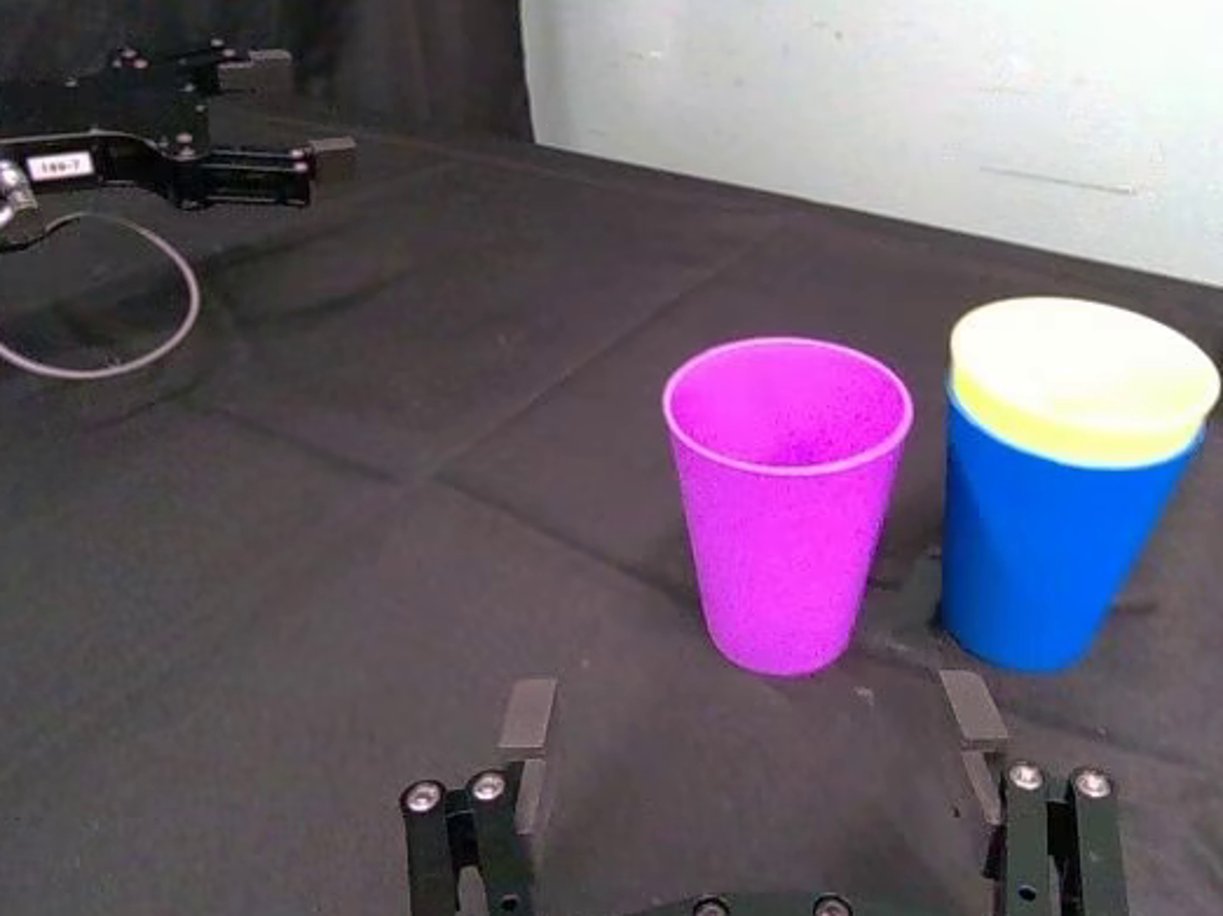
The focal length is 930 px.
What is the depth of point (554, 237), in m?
0.54
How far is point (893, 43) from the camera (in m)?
0.77
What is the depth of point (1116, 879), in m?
0.14
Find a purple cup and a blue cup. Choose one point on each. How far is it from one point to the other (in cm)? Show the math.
Purple cup: at (786, 427), depth ≈ 27.6 cm
Blue cup: at (1046, 535), depth ≈ 23.0 cm
Gap in the image plane ≈ 6.6 cm
Depth gap = 27.6 - 23.0 = 4.6 cm
Straight-line distance = sqrt(gap in the image plane^2 + depth gap^2) = sqrt(6.6^2 + 4.6^2) = 8.0 cm
